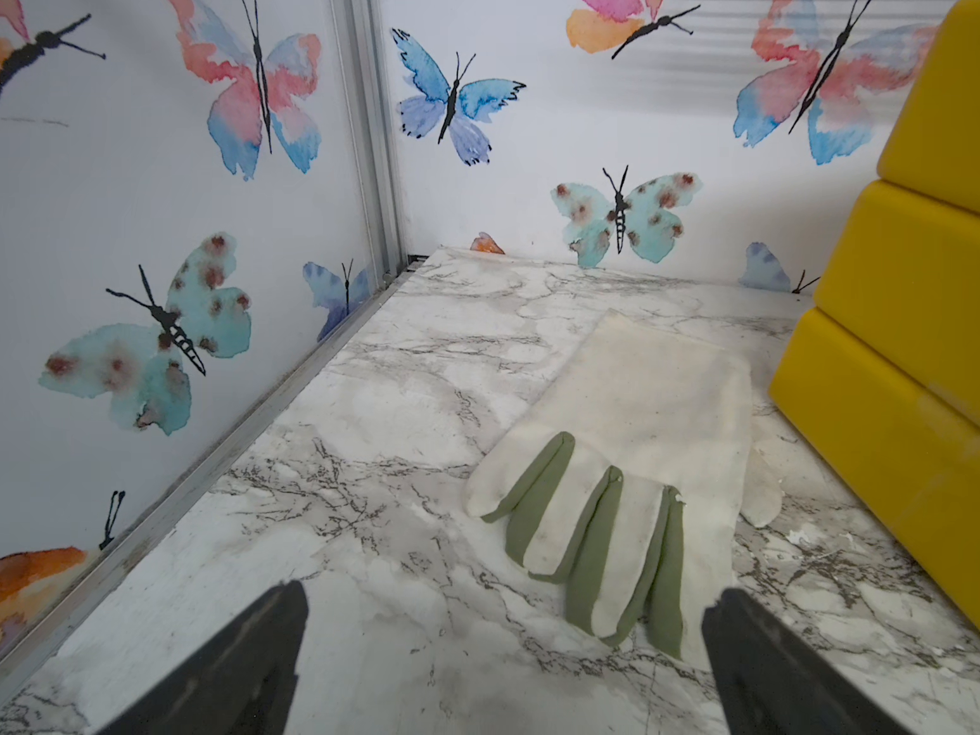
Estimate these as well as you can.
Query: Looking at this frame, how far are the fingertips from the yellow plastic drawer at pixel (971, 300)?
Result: 9.2in.
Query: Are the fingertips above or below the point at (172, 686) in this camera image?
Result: Above.
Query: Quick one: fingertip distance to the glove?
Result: 7.0in.
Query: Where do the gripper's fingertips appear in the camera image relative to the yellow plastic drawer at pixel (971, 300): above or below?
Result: Below.
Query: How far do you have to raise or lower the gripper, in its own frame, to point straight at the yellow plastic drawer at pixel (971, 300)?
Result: Up: 1.1in.
